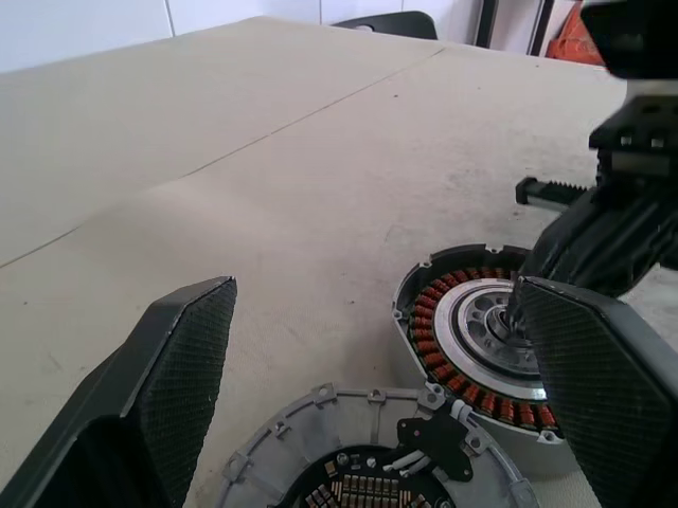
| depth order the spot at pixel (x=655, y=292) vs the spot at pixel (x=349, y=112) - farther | The spot at pixel (x=349, y=112). |
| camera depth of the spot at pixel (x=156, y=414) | 62 millimetres. |
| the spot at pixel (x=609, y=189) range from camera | 156 millimetres. |
